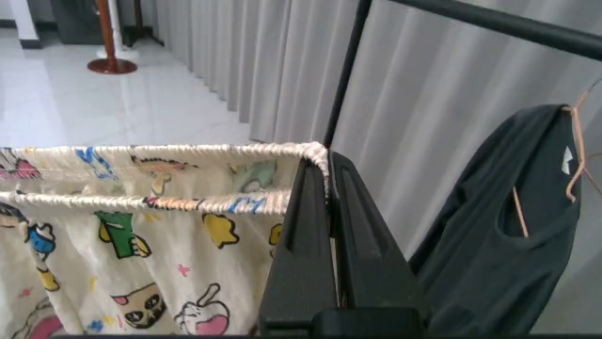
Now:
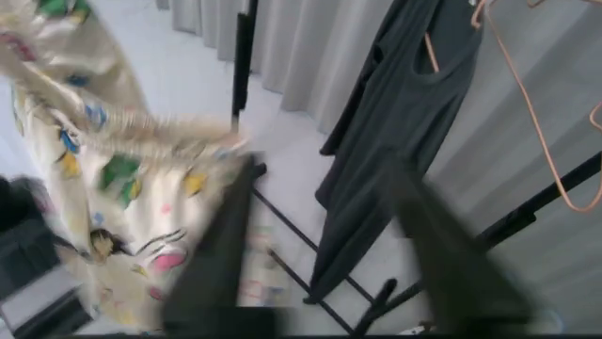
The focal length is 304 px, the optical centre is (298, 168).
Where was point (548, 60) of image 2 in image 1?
out of view
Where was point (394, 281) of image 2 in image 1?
out of view
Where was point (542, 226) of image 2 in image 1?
out of view
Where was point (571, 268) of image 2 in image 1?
out of view
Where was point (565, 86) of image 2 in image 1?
out of view
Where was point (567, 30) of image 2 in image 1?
out of view
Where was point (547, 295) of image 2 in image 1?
out of view
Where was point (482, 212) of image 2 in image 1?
out of view
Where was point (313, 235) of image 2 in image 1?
out of view
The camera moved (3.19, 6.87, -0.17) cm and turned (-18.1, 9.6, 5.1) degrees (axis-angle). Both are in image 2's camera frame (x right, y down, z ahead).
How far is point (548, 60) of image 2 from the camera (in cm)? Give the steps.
Same point in image 1: out of view, so can't triangulate
Estimated depth ≈ 85.0 cm
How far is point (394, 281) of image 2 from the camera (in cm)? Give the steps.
Same point in image 1: out of view, so can't triangulate
Estimated depth ≈ 115.9 cm
